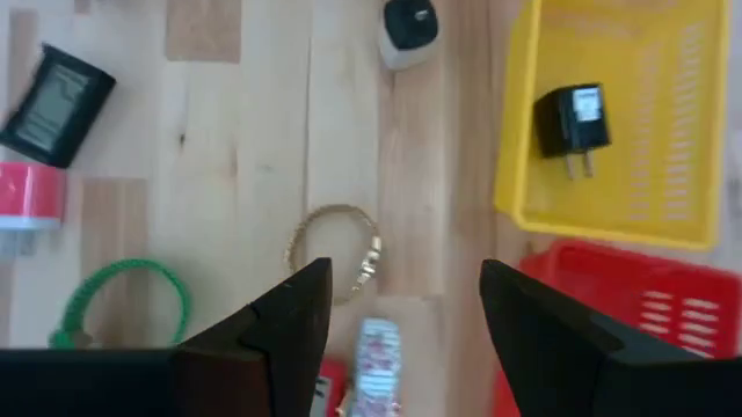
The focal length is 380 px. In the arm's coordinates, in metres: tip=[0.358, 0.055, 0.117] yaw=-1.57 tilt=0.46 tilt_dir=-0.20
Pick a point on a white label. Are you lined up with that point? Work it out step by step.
White label: pixel (586, 96)
Going straight down, the gripper lands at: (369, 257)
Gap right in the image ≈ 0.124 m
Gap up in the image ≈ 0.095 m
Image right, in the arm's axes = (cos(yaw), sin(yaw)) = (cos(-1.57), sin(-1.57)) = (0.001, -1.000)
Image up, in the arm's axes = (-sin(yaw), cos(yaw)) = (1.000, 0.001)
Move = gap right × image right + gap up × image up = 0.124 × (0.001, -1.000) + 0.095 × (1.000, 0.001) = (0.095, -0.124) m
New position = tip + move = (0.358, 0.055) + (0.095, -0.124) = (0.453, -0.069) m
Distance to move = √(0.095² + (-0.124)²) = 0.156 m
Lined up (within 0.02 m)? 0.156 ≥ 0.02, so no
